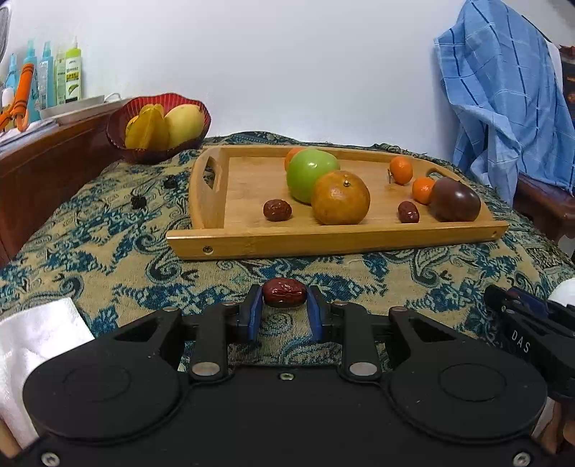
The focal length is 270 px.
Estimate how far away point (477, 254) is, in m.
0.246
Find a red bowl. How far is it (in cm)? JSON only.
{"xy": [119, 138], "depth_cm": 43.1}
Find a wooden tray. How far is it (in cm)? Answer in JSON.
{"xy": [338, 239], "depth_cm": 22.0}
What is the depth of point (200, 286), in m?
0.192
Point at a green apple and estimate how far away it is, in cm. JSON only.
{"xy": [311, 174], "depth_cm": 26.8}
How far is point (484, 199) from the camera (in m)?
0.420
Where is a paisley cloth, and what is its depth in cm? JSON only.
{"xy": [108, 230], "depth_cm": 24.6}
